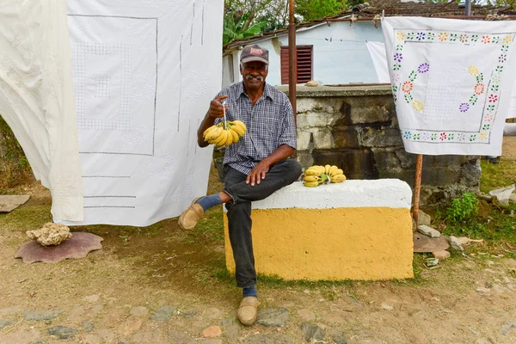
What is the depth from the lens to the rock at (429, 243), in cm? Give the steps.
Opposite edges: (413, 242), (449, 242)
True size across the line of sight ≈ 32.5 cm
Size in the image = 449 - 413 = 36 px
Focal length ≈ 410 px
Distance = focal length × true size / size in the image = 410 × 32.5 / 36 = 370.1 cm
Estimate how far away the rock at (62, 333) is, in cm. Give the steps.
Opposite edges: (47, 329), (76, 334)
True size across the line of sight ≈ 18.0 cm
Size in the image = √((76 - 47)² + (334 - 329)²) = 29 px
Distance = focal length × true size / size in the image = 410 × 18.0 / 29 = 254.5 cm
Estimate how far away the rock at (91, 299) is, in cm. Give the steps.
Opposite edges: (82, 300), (99, 296)
True size across the line of sight ≈ 12.7 cm
Size in the image = √((99 - 82)² + (300 - 296)²) = 17 px
Distance = focal length × true size / size in the image = 410 × 12.7 / 17 = 306.3 cm
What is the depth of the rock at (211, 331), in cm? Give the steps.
Opposite edges: (201, 333), (221, 330)
True size across the line of sight ≈ 12.5 cm
Size in the image = √((221 - 201)² + (333 - 330)²) = 20 px
Distance = focal length × true size / size in the image = 410 × 12.5 / 20 = 256.2 cm
